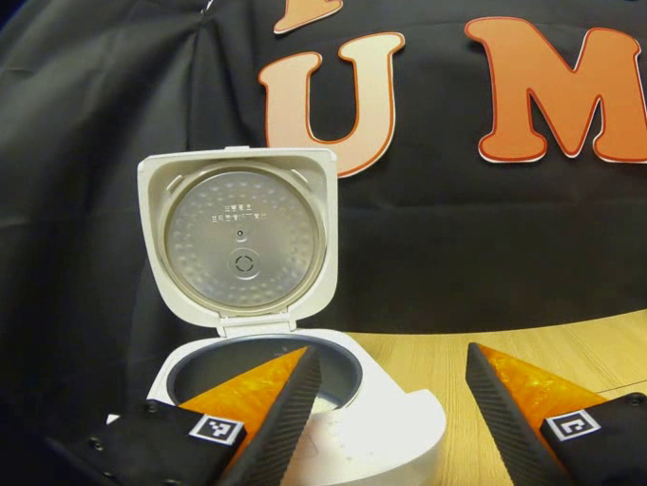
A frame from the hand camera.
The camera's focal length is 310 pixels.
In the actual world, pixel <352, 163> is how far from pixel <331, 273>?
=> 22.7 cm
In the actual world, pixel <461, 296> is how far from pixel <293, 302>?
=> 30.7 cm
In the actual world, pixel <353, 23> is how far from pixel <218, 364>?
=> 67.2 cm
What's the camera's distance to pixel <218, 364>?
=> 32.1 cm
